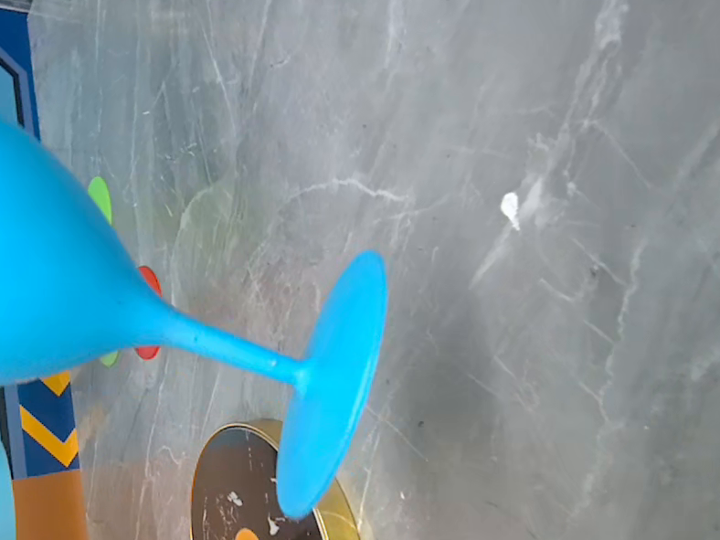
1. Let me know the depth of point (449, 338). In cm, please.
Approximately 27.5 cm
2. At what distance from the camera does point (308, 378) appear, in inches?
Approximately 6.9 in
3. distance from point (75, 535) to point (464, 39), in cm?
Approximately 65.8 cm
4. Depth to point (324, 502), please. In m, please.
Approximately 0.306 m
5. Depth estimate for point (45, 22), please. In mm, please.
Approximately 692 mm
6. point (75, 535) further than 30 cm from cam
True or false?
True
